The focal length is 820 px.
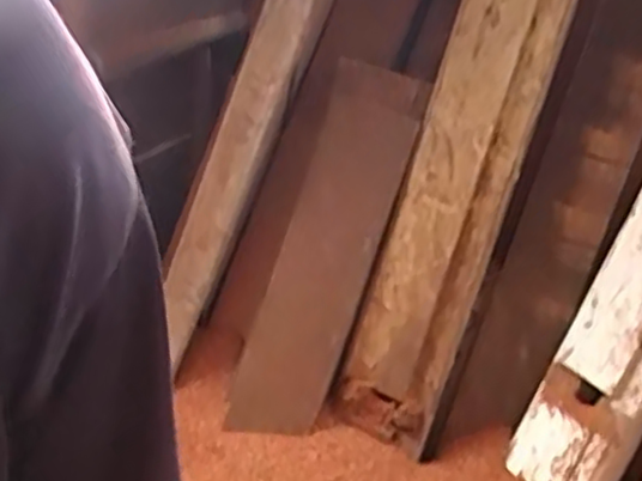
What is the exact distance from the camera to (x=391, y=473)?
3.577ft

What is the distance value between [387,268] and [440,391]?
0.181 m

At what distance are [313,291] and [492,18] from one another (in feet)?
1.420

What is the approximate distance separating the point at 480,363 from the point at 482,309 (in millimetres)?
73

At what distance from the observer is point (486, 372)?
3.613 feet

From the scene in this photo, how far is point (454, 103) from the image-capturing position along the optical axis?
106.9 cm

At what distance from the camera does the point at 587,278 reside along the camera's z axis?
1.060 metres

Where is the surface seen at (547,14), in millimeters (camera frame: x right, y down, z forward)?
(275, -274, 1012)

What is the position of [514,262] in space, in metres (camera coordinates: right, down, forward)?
(0.247, 0.028, 1.064)

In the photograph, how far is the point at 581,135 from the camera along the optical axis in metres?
1.034

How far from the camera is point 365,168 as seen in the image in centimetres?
114.1

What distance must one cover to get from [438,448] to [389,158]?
1.316 feet

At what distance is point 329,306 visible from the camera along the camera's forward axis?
1154 mm

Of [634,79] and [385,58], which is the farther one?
[385,58]

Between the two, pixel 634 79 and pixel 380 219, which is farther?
pixel 380 219

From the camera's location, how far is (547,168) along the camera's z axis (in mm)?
1039

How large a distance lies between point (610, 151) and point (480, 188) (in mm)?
161

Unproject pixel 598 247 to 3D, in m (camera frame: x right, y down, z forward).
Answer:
(0.350, 0.008, 1.057)

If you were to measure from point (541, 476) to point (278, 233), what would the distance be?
1.553ft

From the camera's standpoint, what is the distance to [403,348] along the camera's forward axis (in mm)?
1108

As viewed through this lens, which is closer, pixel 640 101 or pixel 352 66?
pixel 640 101
